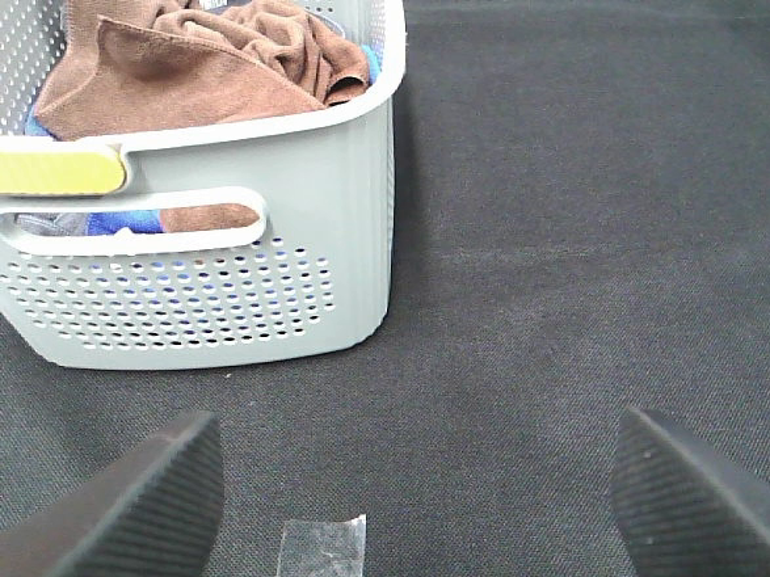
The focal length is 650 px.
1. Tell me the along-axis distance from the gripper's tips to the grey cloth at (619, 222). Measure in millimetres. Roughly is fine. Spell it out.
Three hundred eighty-six millimetres.
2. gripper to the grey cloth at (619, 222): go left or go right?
Right.
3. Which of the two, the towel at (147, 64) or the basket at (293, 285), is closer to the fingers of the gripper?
The basket.
